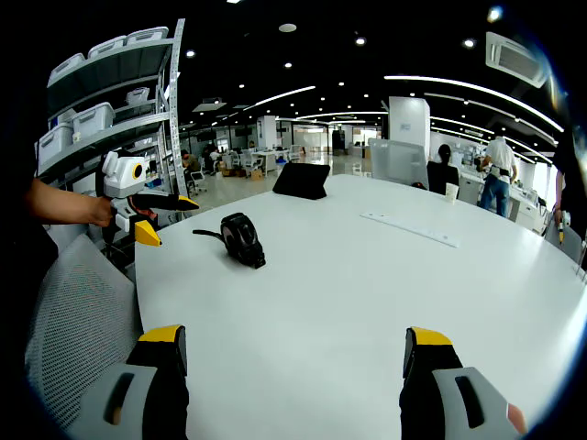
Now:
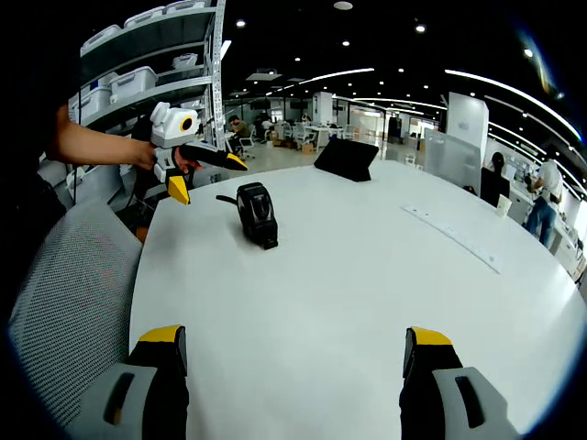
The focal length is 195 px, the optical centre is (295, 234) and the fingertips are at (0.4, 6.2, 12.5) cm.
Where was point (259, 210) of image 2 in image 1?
[246, 236]
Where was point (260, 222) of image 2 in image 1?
[248, 246]
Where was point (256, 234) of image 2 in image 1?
[245, 256]
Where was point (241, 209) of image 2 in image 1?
[228, 238]
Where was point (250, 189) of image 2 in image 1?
[235, 219]
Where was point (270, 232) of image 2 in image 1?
[256, 253]
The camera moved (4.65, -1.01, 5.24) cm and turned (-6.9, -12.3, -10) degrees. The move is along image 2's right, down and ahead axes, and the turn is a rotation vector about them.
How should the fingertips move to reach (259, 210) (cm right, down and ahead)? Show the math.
In image 1: (246, 236)
Lens distortion: small
Corrected for the turn = (246, 236) rotated by (6.9, 12.3, 10) degrees = (291, 208)
Shift in x = 291 - 259 = 32 px
Pixels from centre = 291 - 295 = -4 px
Depth = (focal length × move right - pixels from centre × move ahead) / shift = (195 × 4.65 - (-4) × 5.24) / 32 = (906.75 - (-20.96)) / 32 = 927.71 / 32 = 29.0 cm
Right of the camera ≈ -5.5 cm
Down from the camera ≈ -3.7 cm
Offset = (right, down, depth) - fingertips = (-5.5, -3.7, 29.0) - (0.4, 6.2, 12.5) = (-5.9, -9.9, 16.5) cm
Is that point where the fingertips would close? no
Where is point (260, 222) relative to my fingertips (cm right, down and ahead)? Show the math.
In image 1: (248, 246)
Lens distortion: small
Corrected for the turn = (248, 246) rotated by (6.9, 12.3, 10) degrees = (291, 218)
Shift in x = 291 - 260 = 31 px
Pixels from centre = 291 - 295 = -4 px
Depth = (focal length × move right - pixels from centre × move ahead) / shift = (195 × 4.65 - (-4) × 5.24) / 31 = (906.75 - (-20.96)) / 31 = 927.71 / 31 = 29.9 cm
Right of the camera = (x - centre x) × depth / focal length = (260 - 295) × 29.9 / 195 = -5.4 cm
Down from the camera = (y - centre y) × depth / focal length = (222 - 234) × 29.9 / 195 = -1.8 cm
Offset = (right, down, depth) - fingertips = (-5.4, -1.8, 29.9) - (0.4, 6.2, 12.5) = (-5.8, -8.0, 17.4) cm
Is that point where the fingertips would close? no
